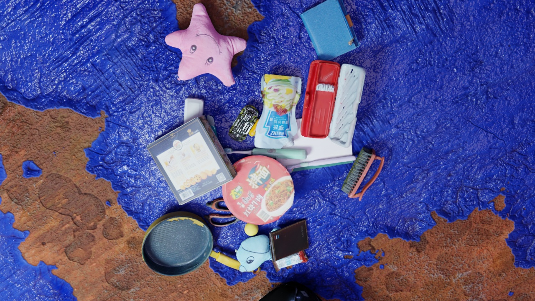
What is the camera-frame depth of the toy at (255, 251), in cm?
110.9
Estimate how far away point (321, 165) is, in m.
1.032
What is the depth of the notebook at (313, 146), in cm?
103.7
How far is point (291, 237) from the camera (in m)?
1.094
